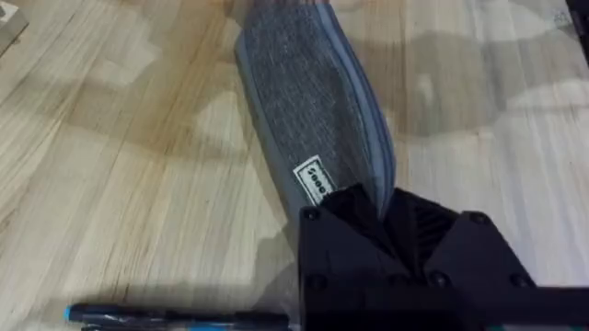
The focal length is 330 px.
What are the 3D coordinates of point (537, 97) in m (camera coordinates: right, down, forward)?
(0.268, -0.079, 0.367)

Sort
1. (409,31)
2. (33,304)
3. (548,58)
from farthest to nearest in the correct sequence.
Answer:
(548,58)
(409,31)
(33,304)

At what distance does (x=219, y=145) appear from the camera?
263mm

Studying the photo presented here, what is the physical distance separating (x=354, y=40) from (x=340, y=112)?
17.5 cm

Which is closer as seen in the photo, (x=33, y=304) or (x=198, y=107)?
(x=33, y=304)

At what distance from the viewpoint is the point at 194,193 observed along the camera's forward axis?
0.796 feet

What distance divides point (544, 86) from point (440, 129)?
164mm

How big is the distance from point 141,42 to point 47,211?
0.511ft

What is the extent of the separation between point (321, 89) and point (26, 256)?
0.684 feet

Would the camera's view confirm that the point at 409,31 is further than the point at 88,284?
Yes

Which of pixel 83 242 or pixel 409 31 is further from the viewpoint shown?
pixel 409 31

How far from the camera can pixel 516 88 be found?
366 millimetres

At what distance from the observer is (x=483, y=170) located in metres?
0.31

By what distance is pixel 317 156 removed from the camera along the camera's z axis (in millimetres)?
220

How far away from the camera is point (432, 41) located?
369mm

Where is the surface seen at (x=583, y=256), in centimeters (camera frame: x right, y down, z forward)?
(25.3, 7.6, 29.1)

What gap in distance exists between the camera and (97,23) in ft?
0.94

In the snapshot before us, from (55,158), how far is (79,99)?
0.05 m

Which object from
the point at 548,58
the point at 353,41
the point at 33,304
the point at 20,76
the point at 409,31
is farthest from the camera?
the point at 548,58

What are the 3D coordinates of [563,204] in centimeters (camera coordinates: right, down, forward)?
(25.2, 3.3, 31.1)

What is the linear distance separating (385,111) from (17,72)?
0.30 m

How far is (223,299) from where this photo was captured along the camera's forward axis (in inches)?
8.56

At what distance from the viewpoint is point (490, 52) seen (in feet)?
1.25
